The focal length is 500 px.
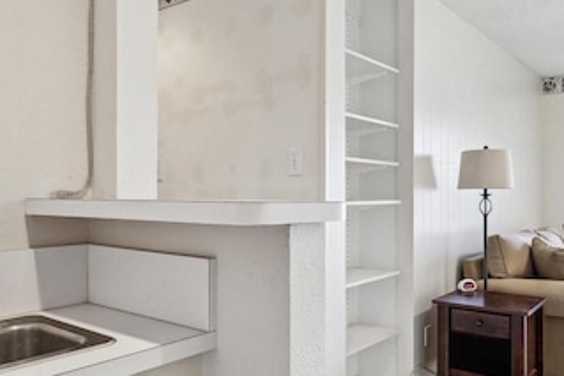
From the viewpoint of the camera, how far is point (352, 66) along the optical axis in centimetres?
280

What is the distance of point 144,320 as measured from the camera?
132 centimetres

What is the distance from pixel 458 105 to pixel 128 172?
2.33m

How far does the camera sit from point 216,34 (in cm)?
273

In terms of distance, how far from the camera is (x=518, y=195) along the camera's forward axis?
13.5 ft

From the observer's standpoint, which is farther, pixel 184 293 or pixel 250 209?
pixel 184 293

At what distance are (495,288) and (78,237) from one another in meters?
2.30

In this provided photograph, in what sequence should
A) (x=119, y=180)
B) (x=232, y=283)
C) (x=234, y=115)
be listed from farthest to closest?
(x=234, y=115), (x=119, y=180), (x=232, y=283)

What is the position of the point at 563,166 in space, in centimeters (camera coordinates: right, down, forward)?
(272, -21, 452)

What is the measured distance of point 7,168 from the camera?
4.99ft

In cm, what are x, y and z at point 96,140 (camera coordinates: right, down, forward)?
(-55, -14, 164)

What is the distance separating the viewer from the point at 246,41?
2.57 meters

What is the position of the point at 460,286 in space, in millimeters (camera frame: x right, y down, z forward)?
(1056, 585, 2832)

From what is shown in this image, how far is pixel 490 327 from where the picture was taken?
7.83ft

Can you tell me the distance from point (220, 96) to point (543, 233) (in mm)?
2451

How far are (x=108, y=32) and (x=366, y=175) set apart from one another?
5.59 feet

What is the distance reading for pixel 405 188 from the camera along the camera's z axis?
8.96 feet

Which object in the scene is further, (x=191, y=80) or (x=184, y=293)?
(x=191, y=80)

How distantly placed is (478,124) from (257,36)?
182 centimetres

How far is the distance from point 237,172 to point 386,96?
0.96m

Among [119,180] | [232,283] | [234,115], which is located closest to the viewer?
[232,283]

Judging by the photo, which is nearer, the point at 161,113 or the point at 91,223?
the point at 91,223

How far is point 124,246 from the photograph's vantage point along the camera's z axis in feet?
4.85
